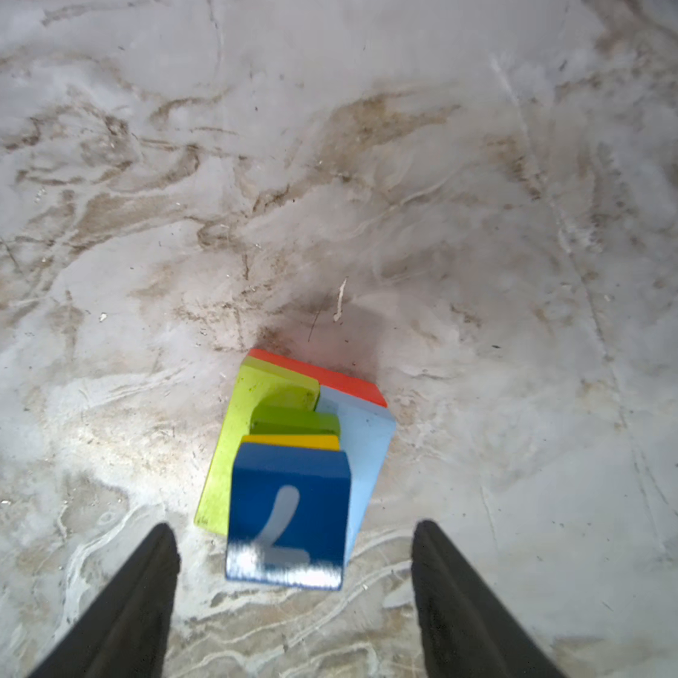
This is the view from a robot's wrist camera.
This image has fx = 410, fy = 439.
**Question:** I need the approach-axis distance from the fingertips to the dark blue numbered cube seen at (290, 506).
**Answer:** 0.7 centimetres.

